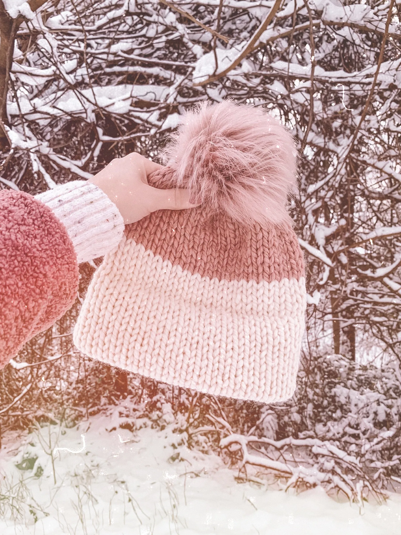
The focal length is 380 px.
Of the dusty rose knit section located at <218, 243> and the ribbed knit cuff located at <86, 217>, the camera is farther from the dusty rose knit section.
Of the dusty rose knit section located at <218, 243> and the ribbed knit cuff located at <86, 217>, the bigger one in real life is the dusty rose knit section.
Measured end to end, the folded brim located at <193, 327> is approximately 24 cm.
